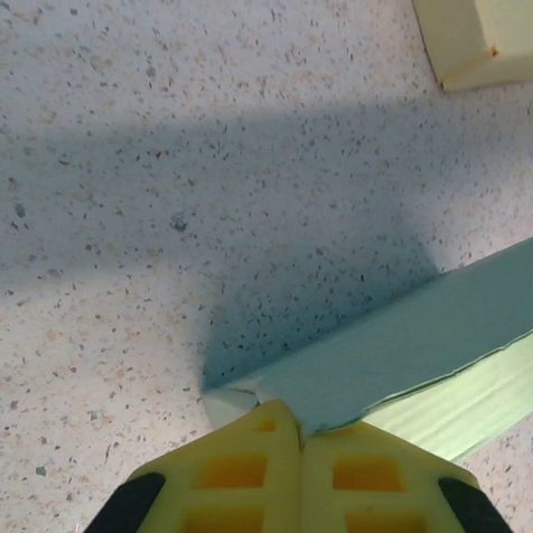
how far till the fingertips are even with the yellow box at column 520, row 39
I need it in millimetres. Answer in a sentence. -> That'd be 209 mm.
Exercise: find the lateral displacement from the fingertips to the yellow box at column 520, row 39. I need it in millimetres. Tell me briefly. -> Maybe 121 mm to the right.
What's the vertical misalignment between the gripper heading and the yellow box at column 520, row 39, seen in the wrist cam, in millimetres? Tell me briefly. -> Estimate: 77 mm up.
